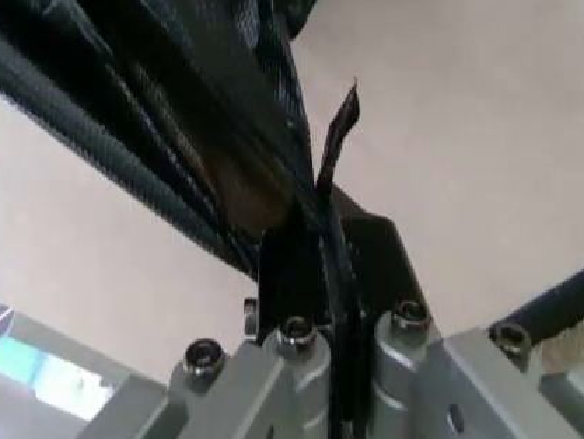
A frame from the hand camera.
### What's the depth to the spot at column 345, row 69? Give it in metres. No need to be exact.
0.34 m, roughly.

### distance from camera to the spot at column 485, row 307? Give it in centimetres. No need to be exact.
It's about 49 cm away.

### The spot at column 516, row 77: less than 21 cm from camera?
no

